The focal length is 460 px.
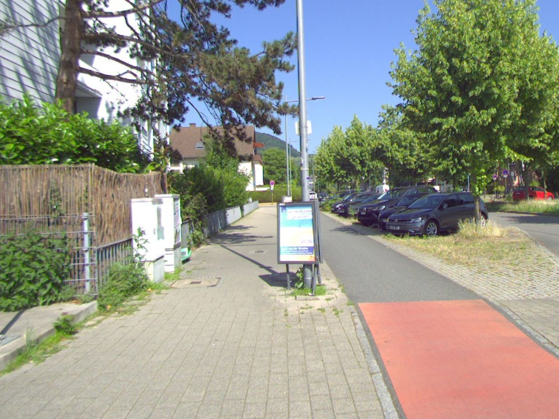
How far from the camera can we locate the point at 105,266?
692 centimetres

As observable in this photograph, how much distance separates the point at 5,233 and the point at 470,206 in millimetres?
13780

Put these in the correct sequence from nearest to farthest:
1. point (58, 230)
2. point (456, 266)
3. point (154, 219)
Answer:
1. point (58, 230)
2. point (154, 219)
3. point (456, 266)

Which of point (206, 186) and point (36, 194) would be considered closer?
point (36, 194)

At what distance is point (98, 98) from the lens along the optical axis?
73.0ft

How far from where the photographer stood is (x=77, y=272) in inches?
254

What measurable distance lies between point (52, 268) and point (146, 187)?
2098 millimetres

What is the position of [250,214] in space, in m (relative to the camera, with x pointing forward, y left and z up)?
(32.59, 1.91, -0.33)

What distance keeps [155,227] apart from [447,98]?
8982 mm

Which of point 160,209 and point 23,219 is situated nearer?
point 23,219

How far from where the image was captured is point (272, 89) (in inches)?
485

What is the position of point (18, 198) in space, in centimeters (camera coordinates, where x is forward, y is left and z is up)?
(643, 335, 15)

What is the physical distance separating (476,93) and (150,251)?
975cm

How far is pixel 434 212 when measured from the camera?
14970 millimetres

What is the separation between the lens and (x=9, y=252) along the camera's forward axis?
637 cm

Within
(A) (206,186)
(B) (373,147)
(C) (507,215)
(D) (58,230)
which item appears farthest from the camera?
(B) (373,147)

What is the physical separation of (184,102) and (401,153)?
1202cm

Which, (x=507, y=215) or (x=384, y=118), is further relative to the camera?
(x=384, y=118)

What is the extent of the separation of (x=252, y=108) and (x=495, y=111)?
257 inches

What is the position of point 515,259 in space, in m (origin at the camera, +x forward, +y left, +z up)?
(9.03, -4.85, -1.00)

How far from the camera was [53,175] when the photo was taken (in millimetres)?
6400

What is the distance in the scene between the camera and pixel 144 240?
7702 millimetres

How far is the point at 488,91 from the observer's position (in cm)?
1203
